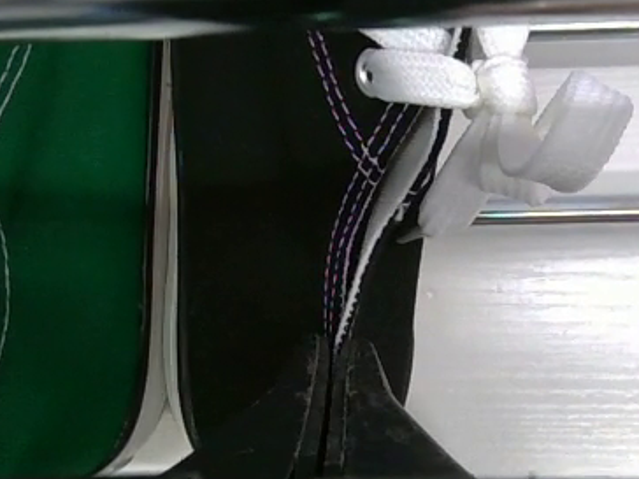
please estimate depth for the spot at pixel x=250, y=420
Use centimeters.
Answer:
9.6 centimeters
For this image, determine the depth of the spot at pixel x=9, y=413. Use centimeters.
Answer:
15.7 centimeters
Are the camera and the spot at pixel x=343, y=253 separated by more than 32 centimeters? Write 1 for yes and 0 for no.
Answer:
0
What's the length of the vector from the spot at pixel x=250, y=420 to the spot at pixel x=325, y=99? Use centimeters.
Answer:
7.6 centimeters
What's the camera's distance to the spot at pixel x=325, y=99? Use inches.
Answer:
5.8 inches
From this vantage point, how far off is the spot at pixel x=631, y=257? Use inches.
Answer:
9.0 inches
